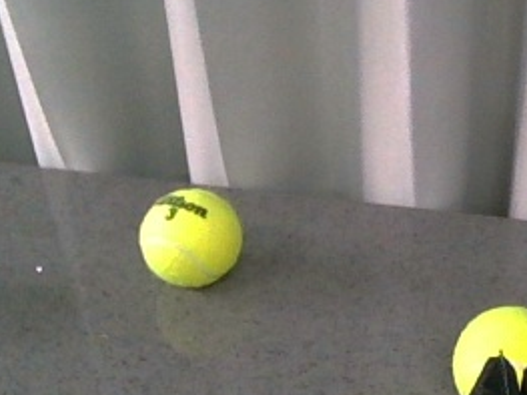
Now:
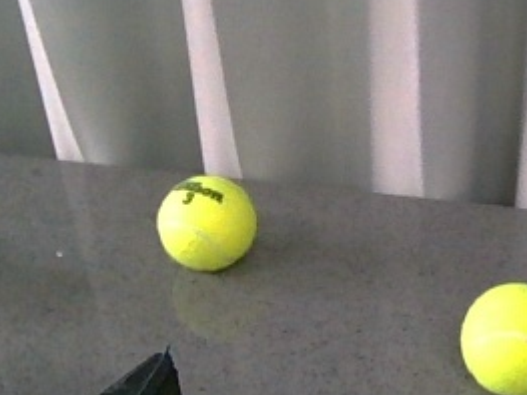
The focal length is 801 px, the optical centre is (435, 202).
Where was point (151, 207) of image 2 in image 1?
[134, 218]
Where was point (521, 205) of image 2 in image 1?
[516, 215]
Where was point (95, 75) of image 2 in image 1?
[76, 79]
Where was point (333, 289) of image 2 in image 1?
[321, 306]
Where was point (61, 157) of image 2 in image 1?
[41, 164]
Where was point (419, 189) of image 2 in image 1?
[411, 198]
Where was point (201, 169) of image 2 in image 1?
[186, 176]
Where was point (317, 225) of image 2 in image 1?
[305, 237]
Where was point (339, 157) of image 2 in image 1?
[328, 164]
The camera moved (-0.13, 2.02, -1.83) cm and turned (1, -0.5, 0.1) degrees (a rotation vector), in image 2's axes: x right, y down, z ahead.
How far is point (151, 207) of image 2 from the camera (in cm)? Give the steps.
Match in image 1: (134, 218)
Lens distortion: small
With the camera's turn undone = (134, 218) rotated by (-1, 0.5, -0.1) degrees = (142, 232)
Disparity in y = 232 − 207 = 25 px
Pixels from centre = 232 − 202 = 30 px
Depth = (focal length × move down − pixels from centre × move ahead) ÷ disparity = (801 × 2.02 − 30 × (-1.83)) ÷ 25 = (1618.02 − (-54.9)) ÷ 25 = 1672.92 ÷ 25 = 66.9 cm
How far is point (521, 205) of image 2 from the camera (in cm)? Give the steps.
Match in image 1: (516, 215)
Lens distortion: small
With the camera's turn undone = (516, 215) rotated by (-1, 0.5, -0.1) degrees = (523, 229)
Disparity in y = 229 − 205 = 24 px
Pixels from centre = 229 − 202 = 27 px
Depth = (focal length × move down − pixels from centre × move ahead) ÷ disparity = (801 × 2.02 − 27 × (-1.83)) ÷ 24 = (1618.02 − (-49.41)) ÷ 24 = 1667.43 ÷ 24 = 69.5 cm
